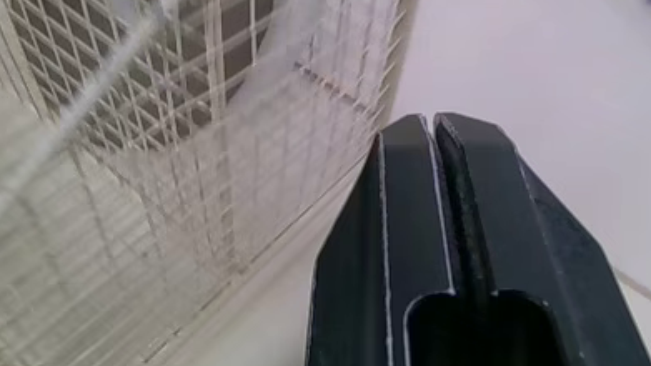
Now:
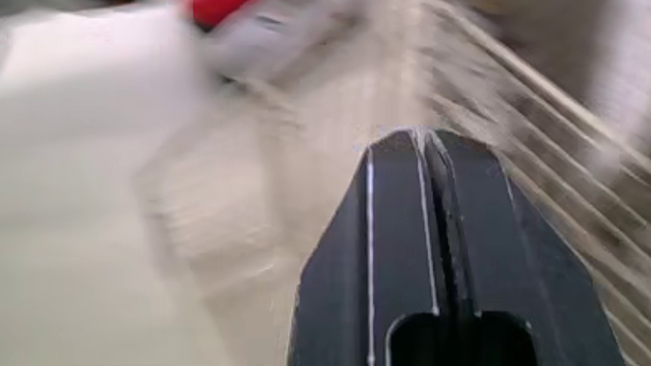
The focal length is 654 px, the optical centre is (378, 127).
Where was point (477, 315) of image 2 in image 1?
on the gripper
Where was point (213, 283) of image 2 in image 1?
out of view
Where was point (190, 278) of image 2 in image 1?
out of view
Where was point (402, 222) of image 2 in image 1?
on the gripper
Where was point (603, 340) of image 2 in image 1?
on the gripper
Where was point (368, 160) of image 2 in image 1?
on the gripper
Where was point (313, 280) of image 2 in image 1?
on the gripper
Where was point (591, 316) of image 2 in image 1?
on the gripper
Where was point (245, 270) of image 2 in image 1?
out of view
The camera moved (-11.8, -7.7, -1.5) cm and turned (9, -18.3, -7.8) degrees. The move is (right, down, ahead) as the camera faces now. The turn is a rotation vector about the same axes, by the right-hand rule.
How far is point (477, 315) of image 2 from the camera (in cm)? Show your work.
In image 1: it moves with the camera, so can't triangulate
Estimated depth ≈ 6.5 cm
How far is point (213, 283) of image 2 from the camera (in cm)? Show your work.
In image 1: out of view, so can't triangulate
Estimated depth ≈ 37.8 cm
